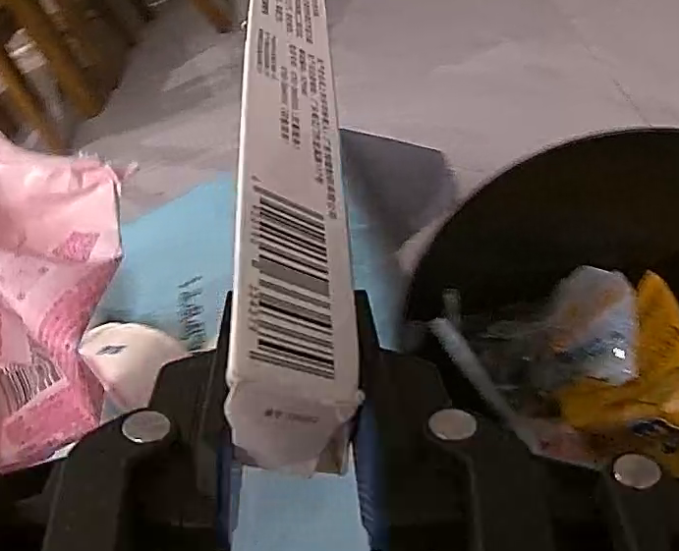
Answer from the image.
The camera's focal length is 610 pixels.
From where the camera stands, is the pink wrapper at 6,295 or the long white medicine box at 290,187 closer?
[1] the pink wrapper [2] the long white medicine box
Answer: [2] the long white medicine box
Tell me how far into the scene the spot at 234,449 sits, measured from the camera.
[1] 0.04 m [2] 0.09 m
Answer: [2] 0.09 m
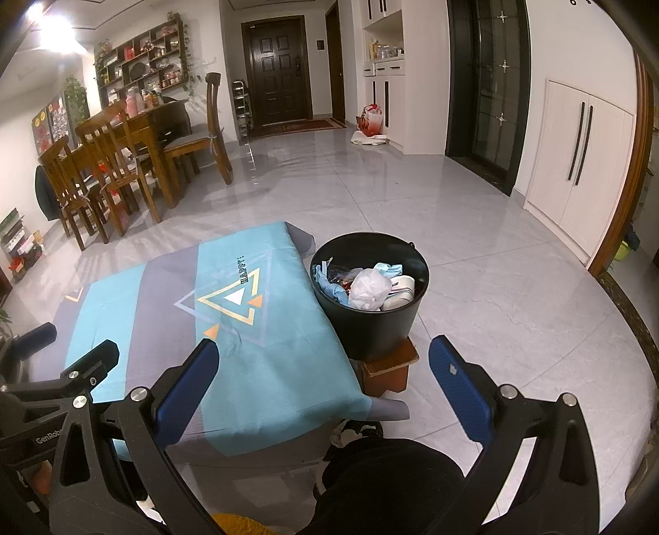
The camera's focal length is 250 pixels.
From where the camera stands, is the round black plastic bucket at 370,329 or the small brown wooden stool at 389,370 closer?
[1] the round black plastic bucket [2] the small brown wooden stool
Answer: [1] the round black plastic bucket
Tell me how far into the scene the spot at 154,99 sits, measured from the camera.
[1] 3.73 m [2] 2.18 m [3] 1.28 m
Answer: [3] 1.28 m
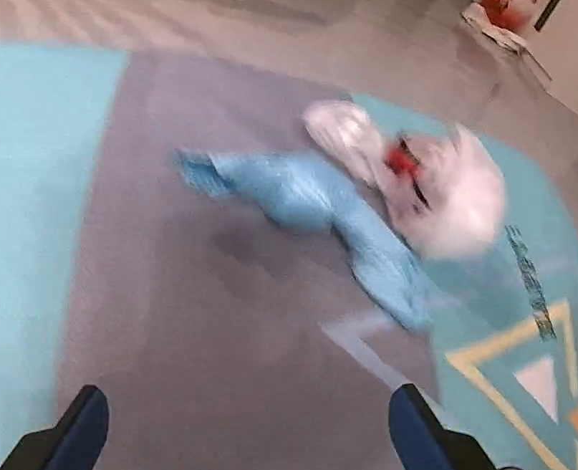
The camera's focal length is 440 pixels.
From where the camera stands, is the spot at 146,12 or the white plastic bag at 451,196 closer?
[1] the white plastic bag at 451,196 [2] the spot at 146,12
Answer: [1] the white plastic bag at 451,196
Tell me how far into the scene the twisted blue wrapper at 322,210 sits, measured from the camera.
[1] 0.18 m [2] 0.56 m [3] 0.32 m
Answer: [1] 0.18 m
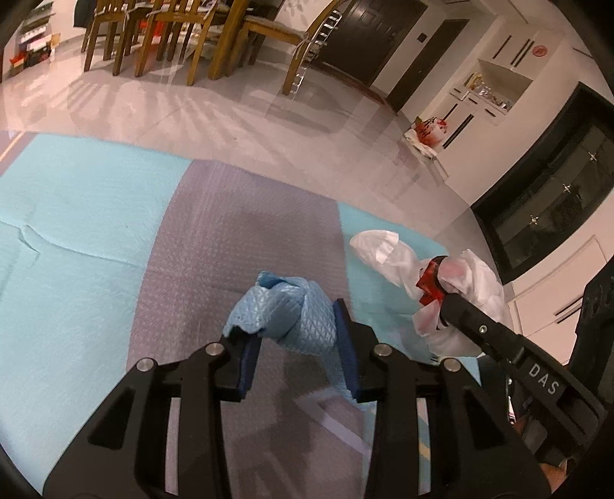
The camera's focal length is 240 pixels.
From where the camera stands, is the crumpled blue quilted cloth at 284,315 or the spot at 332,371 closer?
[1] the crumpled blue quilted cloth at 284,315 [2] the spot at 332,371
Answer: [1] the crumpled blue quilted cloth at 284,315
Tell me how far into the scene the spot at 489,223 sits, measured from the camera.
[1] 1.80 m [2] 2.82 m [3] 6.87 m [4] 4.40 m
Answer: [1] 1.80 m
